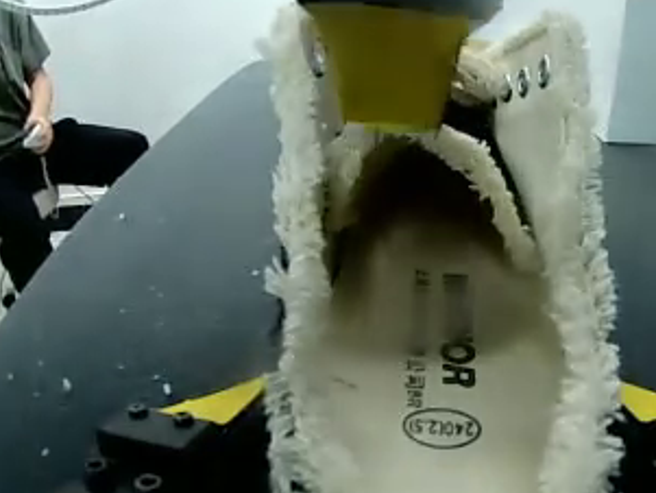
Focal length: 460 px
Point [79, 22] appears at a camera distance of 140 cm.
Taking depth into account, point [62, 49] and point [639, 134] are 187 cm apart.
Looking through the camera, point [62, 49] is about 145 cm away.
Seen from the camera, point [572, 332] lies at a depth of 9 cm.
